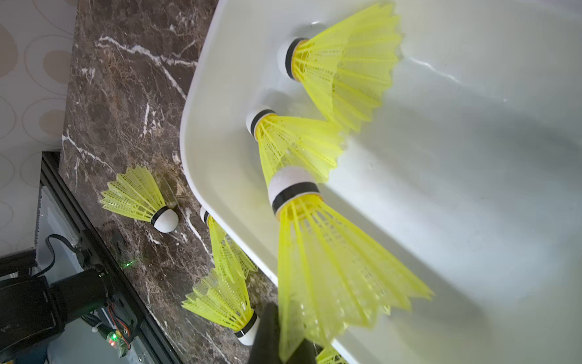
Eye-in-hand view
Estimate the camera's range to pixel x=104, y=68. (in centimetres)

31.6

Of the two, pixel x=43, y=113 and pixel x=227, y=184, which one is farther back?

pixel x=43, y=113

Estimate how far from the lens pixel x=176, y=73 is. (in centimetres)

25.1

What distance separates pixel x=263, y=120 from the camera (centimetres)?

16.7

